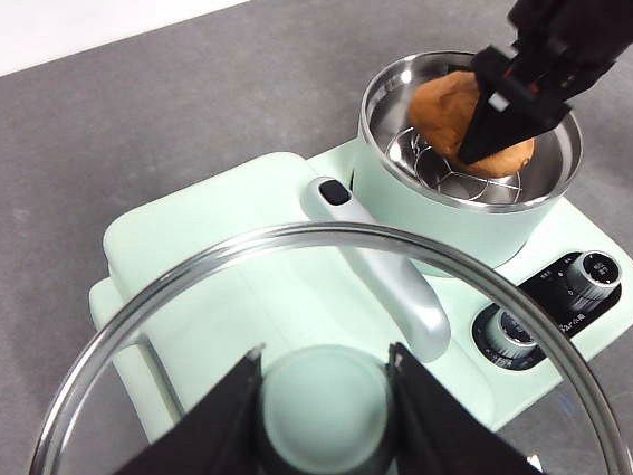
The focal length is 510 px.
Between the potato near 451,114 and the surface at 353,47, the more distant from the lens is the surface at 353,47.
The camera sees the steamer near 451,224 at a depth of 13.2 inches.
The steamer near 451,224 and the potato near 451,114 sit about 3.3 inches from each other.
